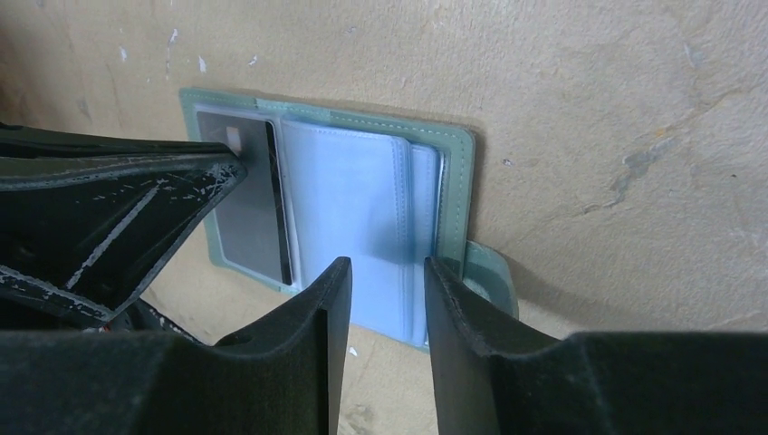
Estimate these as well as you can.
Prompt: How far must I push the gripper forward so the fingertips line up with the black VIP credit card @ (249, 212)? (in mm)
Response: 49

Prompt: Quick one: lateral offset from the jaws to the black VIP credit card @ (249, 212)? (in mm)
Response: 71 left

